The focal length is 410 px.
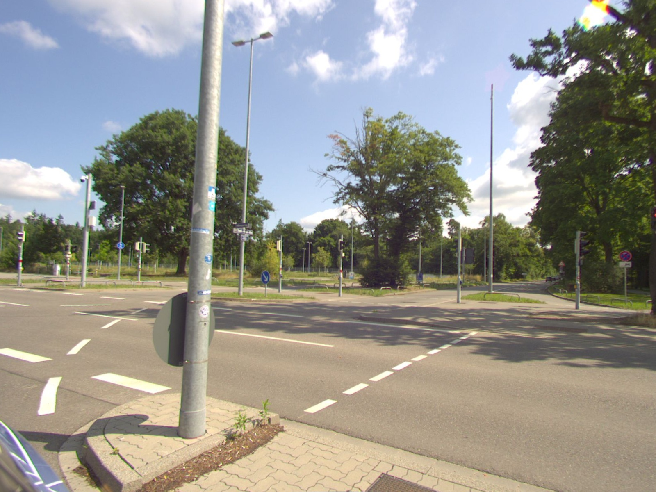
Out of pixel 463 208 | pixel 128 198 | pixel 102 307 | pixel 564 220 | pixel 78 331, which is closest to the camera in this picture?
pixel 78 331

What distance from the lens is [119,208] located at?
159 feet

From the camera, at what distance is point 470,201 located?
32.6 m

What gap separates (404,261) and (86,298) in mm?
20766

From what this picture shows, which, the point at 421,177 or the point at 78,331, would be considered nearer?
the point at 78,331

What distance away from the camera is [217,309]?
1431 cm

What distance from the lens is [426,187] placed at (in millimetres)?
30588

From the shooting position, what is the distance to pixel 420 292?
32244 mm

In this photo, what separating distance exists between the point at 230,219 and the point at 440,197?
109 ft

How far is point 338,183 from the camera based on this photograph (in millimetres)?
33701

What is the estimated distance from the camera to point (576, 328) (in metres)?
10.7

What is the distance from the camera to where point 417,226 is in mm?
31320

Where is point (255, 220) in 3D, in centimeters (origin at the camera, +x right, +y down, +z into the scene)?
(-872, -300, 4978)

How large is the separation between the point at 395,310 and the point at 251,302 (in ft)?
19.9

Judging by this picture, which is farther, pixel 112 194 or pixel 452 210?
pixel 112 194

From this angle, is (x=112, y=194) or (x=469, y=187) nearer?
(x=469, y=187)

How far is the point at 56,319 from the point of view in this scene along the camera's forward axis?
36.5 ft

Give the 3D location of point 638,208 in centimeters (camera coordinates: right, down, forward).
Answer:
(2839, -329, 3621)

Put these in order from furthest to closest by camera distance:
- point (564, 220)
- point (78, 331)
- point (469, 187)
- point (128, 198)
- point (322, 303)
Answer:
point (128, 198), point (564, 220), point (469, 187), point (322, 303), point (78, 331)

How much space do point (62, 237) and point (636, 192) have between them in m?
61.6

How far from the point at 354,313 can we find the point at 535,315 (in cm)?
640

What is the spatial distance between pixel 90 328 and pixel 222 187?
38748mm

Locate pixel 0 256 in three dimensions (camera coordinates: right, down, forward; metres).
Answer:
(-37.66, 1.19, 48.87)
